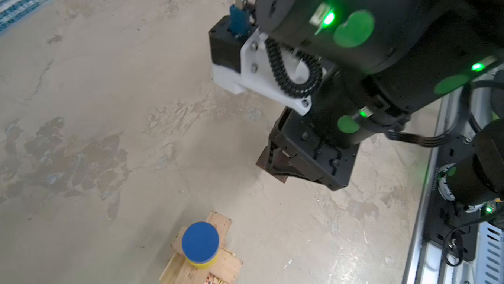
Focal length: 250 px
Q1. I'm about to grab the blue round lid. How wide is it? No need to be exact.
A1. Just about 30 mm.

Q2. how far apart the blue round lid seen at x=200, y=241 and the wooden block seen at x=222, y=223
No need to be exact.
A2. Approximately 54 mm.

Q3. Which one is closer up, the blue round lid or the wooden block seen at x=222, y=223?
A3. Pretty sure it's the blue round lid.

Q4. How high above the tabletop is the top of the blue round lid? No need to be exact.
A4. Its top is 117 mm up.

